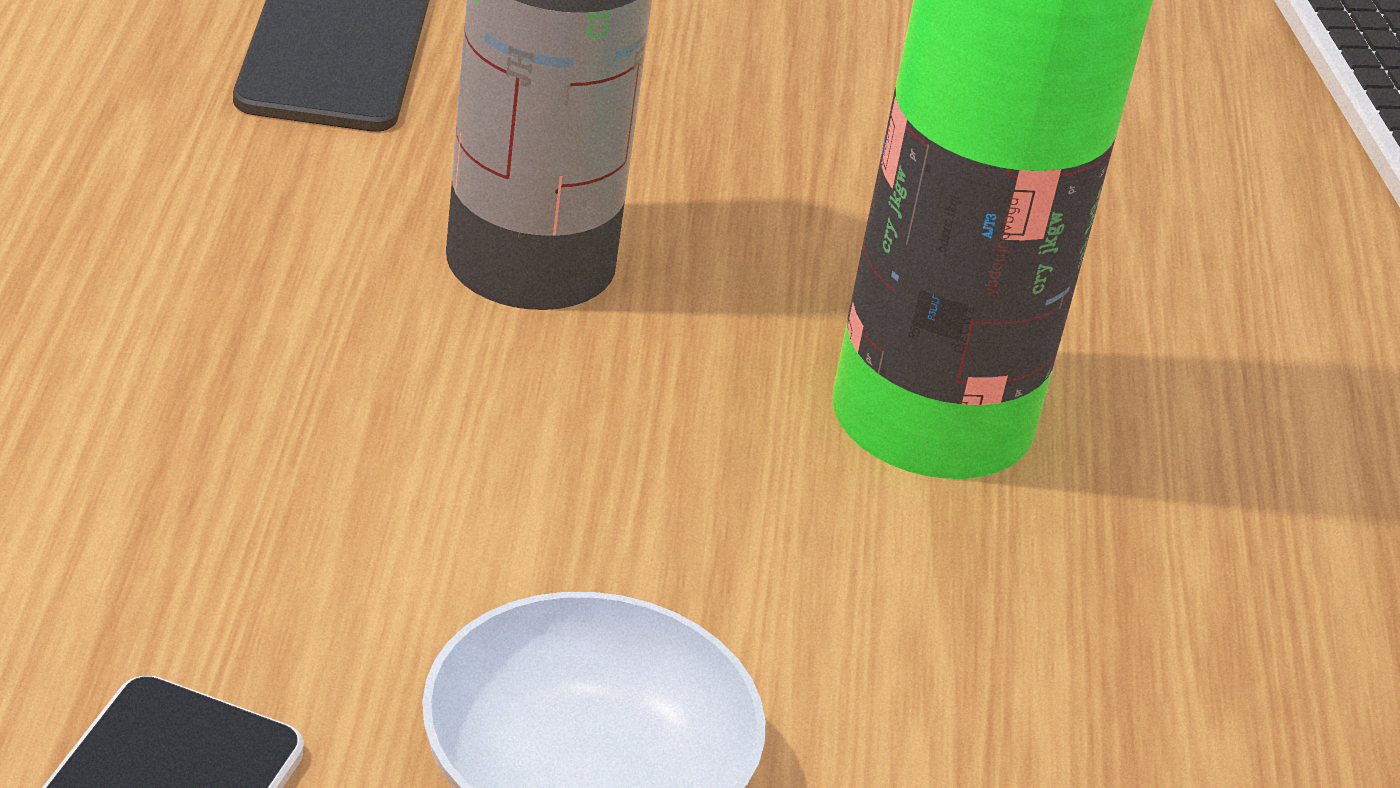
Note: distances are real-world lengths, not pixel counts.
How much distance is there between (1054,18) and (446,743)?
33.8 cm

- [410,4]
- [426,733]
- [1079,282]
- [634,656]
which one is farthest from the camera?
[410,4]

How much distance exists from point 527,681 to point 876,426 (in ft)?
0.685

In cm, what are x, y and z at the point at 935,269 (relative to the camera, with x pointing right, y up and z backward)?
(9.2, 4.9, -102.9)

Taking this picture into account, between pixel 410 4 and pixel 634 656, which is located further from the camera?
pixel 410 4

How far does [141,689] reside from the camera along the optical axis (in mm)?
930

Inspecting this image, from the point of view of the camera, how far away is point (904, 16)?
137.8 centimetres

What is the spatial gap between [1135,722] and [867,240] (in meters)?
0.221

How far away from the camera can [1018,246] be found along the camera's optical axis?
40.01 inches

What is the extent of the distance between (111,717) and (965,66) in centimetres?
38.8

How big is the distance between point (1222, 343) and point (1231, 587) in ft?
0.542

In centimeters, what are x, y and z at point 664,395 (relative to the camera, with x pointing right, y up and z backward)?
(-1.5, -0.1, -110.9)

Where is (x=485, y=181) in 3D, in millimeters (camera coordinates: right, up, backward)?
(-90, 90, -1110)

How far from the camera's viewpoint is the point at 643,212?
1.210 meters

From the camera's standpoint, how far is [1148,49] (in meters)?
1.384

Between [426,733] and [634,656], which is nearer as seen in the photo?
[426,733]

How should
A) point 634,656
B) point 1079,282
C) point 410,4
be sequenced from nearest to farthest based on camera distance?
1. point 634,656
2. point 1079,282
3. point 410,4

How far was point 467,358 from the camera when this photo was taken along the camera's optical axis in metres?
1.111

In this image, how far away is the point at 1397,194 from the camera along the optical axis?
4.249ft

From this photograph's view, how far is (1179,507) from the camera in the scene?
1.095 meters

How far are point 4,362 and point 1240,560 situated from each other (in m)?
0.510

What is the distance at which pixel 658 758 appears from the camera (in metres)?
0.942

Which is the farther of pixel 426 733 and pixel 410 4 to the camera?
pixel 410 4
